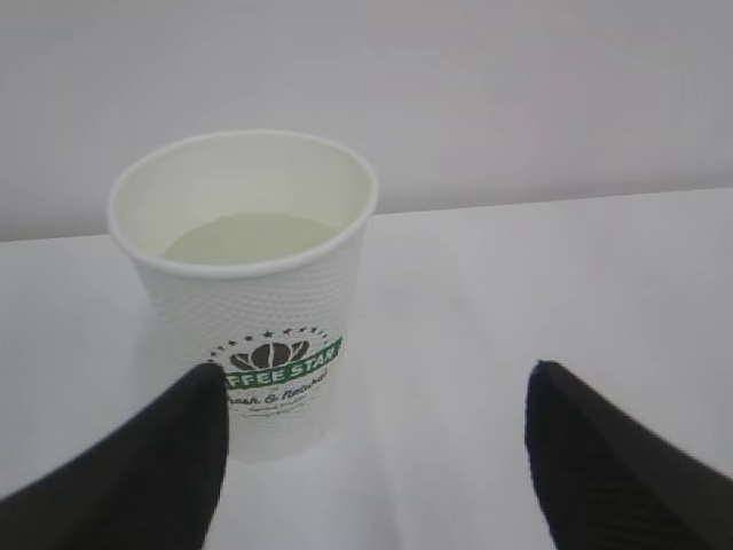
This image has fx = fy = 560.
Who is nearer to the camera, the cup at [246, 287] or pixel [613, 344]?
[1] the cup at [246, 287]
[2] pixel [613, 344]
1
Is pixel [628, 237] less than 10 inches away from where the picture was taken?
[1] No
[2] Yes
1
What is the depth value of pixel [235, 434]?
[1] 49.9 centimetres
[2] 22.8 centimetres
2
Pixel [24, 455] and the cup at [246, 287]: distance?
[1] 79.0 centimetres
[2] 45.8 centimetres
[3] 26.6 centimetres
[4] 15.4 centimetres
4
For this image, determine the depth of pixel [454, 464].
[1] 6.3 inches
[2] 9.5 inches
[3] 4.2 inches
2
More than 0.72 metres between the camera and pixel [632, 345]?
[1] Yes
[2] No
2
